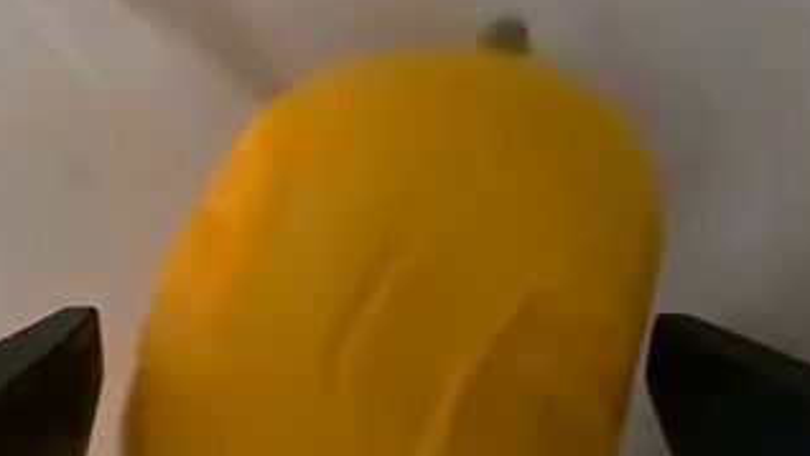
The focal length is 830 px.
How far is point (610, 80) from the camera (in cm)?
12.2
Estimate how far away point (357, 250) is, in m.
0.086
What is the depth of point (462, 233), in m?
0.086
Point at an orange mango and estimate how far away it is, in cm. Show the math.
Pixel: (390, 342)
Edge pixels: (144, 333), (637, 362)
Span in pixels = √((637 − 144)² + (362 − 333)²) = 494 px
Real span ≈ 5.5 cm
Distance from the camera = focal length × real span ÷ span in pixels = 830 × 5.5 ÷ 494 = 9.2 cm
